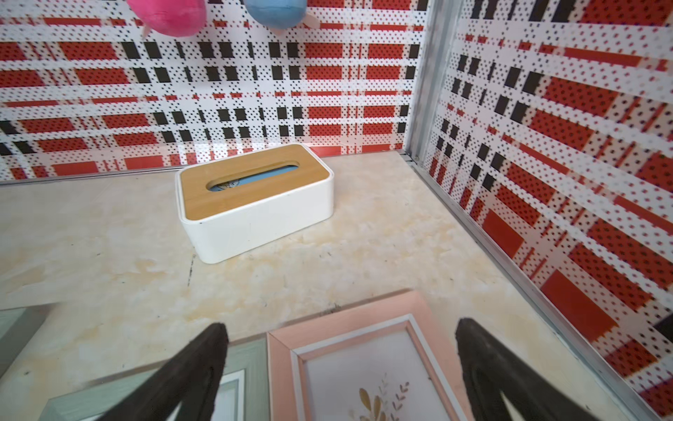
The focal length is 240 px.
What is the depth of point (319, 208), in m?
0.325
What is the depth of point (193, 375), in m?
0.073
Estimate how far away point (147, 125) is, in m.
0.439
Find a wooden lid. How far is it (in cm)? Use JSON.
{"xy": [206, 204], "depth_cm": 27.0}
